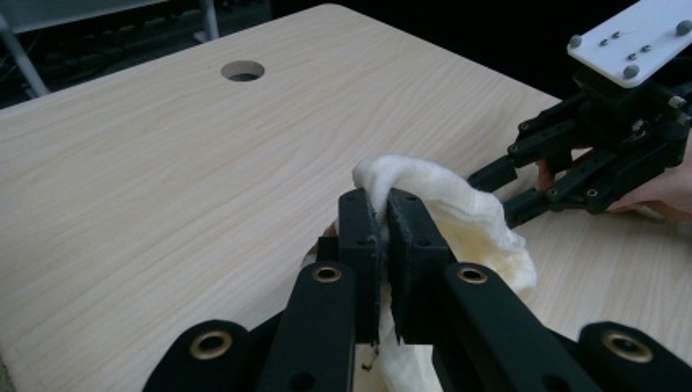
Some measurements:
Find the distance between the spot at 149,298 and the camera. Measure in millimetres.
About 222 millimetres
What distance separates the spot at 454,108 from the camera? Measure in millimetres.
About 401 millimetres
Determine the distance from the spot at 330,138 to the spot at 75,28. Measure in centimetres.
About 193.0 centimetres
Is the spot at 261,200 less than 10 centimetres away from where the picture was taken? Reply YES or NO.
NO
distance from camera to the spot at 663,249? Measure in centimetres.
About 29.3 centimetres
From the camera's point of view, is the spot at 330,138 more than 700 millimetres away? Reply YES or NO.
NO
